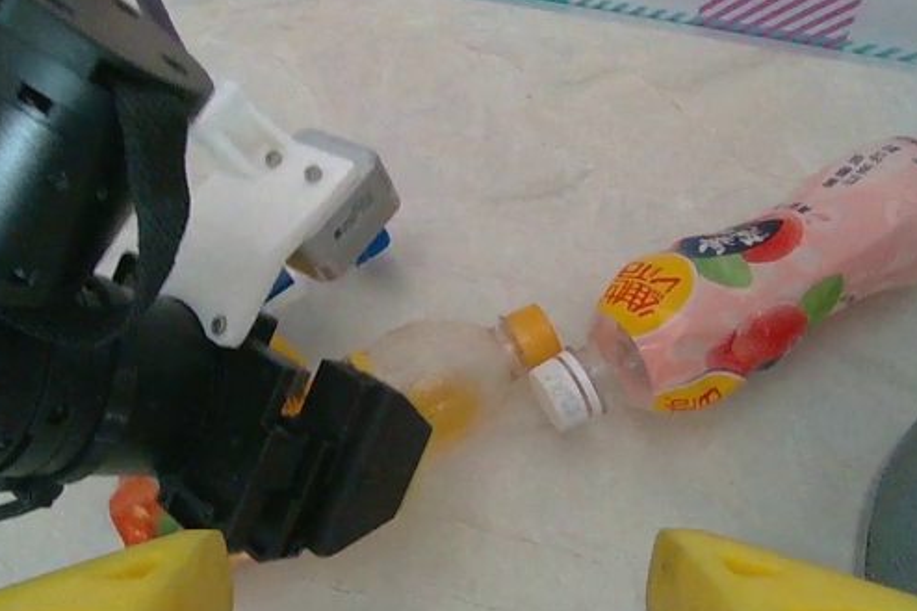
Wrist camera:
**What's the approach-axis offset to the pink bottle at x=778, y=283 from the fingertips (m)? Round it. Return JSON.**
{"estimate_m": 0.20}

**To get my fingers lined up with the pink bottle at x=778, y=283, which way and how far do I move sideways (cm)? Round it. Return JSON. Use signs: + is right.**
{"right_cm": 14}

